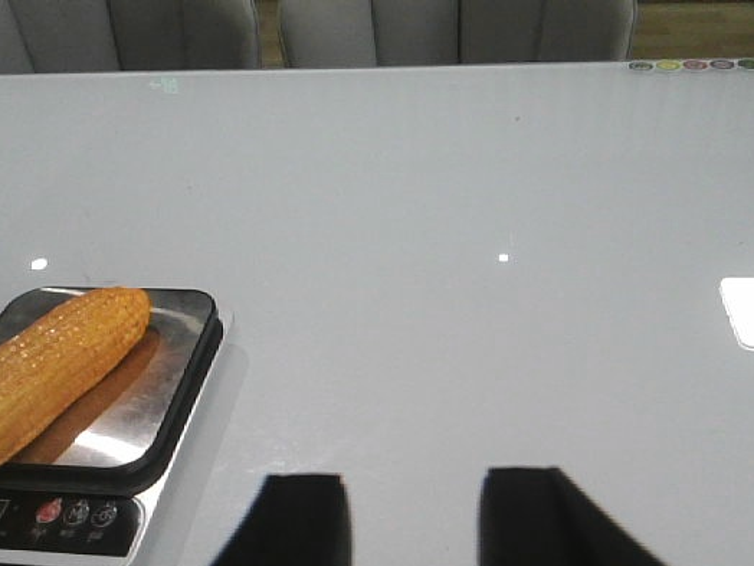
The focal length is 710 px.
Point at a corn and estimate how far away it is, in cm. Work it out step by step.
Location: (2, 402)
Opposite edges: (14, 337), (64, 408)
Size in the image = √((64 - 14)² + (408 - 337)²) = 87 px
Physical size ≈ 4.4 cm
Distance = focal length × physical size / size in the image = 710 × 4.4 / 87 = 35.9 cm
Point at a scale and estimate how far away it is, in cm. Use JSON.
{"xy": [62, 514], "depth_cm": 35.0}
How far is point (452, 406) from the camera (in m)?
0.420
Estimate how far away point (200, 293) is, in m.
0.452
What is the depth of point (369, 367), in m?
0.448
